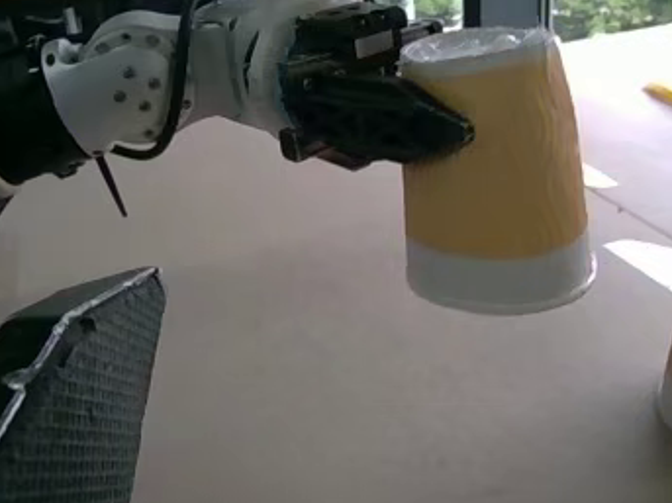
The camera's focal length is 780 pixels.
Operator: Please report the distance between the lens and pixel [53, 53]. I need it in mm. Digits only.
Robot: 361
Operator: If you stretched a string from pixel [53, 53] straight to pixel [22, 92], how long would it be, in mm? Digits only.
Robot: 24
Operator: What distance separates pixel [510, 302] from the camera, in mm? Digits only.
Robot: 308
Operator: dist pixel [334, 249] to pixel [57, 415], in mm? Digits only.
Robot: 372
